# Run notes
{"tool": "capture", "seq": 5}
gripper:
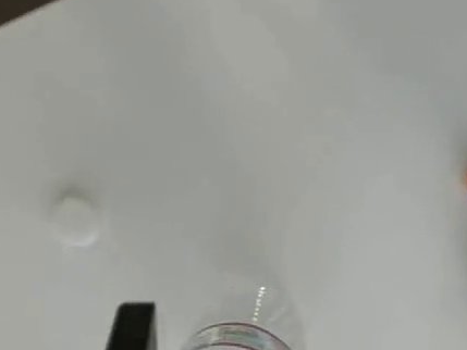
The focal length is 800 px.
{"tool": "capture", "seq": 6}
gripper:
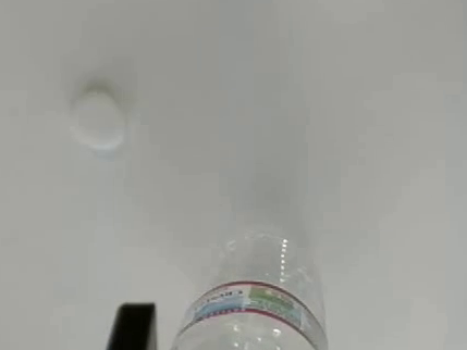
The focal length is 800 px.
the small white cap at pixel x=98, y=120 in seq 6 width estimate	2.9 centimeters
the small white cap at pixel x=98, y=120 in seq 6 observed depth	41.7 centimeters
